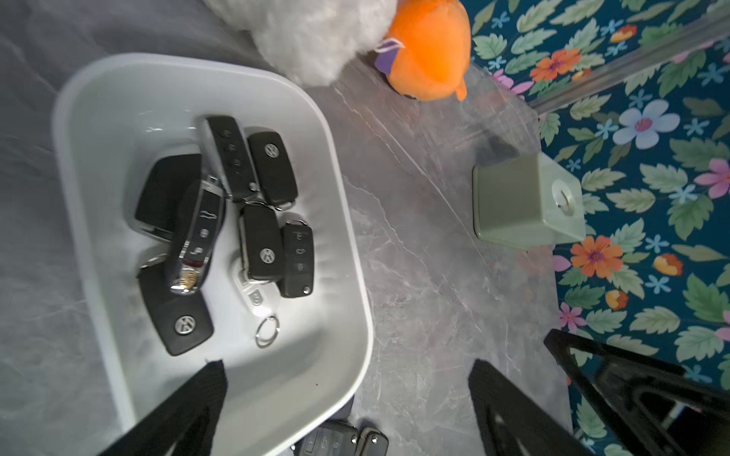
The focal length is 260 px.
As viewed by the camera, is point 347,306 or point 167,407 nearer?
point 167,407

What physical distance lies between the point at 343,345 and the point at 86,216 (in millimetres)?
197

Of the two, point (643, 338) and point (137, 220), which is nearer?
point (137, 220)

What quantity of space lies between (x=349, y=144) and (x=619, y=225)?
2.247ft

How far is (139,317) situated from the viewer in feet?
0.61

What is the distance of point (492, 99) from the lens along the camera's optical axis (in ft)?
1.79

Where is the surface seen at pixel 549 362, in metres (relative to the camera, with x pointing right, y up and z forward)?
(0.423, -0.268, 0.547)

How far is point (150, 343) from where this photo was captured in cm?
18.7

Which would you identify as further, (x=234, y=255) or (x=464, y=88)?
(x=464, y=88)

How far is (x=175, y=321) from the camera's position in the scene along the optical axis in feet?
0.60

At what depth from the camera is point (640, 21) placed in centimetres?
48.5

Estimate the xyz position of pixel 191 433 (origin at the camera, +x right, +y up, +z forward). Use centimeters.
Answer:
(-5.2, -6.2, 8.2)

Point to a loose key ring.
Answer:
(267, 331)

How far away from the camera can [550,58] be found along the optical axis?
555mm

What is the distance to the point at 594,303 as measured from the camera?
0.61 metres

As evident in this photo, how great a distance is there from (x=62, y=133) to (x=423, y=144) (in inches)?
14.79

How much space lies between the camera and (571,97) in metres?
0.65

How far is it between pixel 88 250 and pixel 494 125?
24.71 inches
